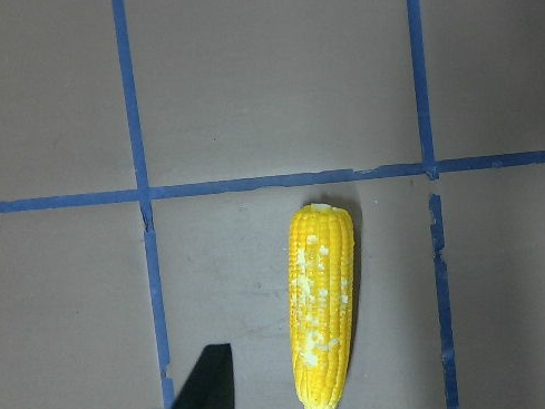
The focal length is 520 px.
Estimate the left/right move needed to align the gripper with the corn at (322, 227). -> left 30 millimetres
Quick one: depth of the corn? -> ~380 millimetres
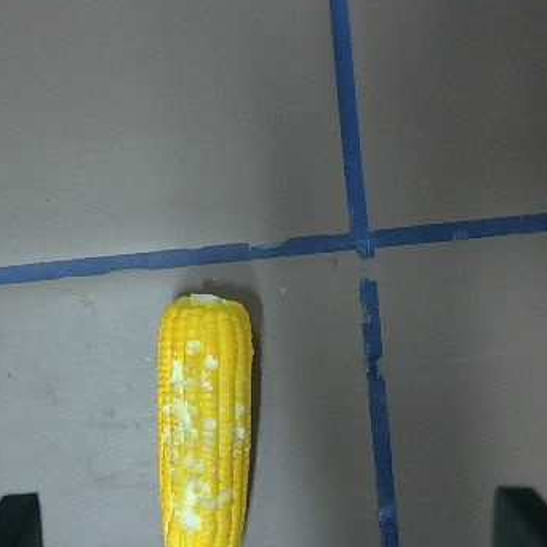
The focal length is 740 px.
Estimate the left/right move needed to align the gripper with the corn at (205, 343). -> left 12 millimetres
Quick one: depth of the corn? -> ~372 millimetres
